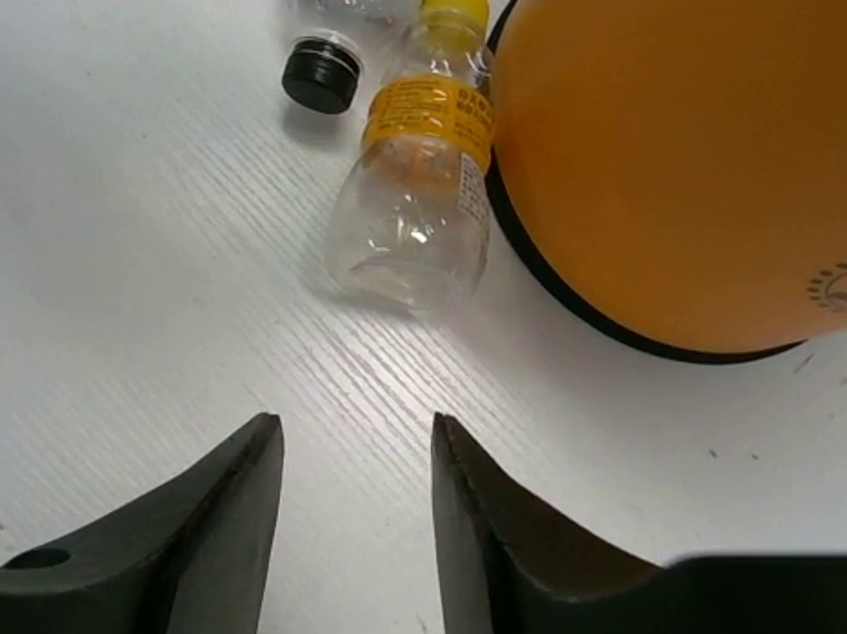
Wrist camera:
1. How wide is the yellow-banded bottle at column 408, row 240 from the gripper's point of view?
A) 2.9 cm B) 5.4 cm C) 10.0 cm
B
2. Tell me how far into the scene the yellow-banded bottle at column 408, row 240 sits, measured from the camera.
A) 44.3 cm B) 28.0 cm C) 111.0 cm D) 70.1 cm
B
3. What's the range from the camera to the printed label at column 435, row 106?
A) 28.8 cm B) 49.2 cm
A
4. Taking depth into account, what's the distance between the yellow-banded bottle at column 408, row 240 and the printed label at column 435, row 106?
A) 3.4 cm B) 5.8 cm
B
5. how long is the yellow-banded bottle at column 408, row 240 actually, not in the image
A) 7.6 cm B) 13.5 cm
B
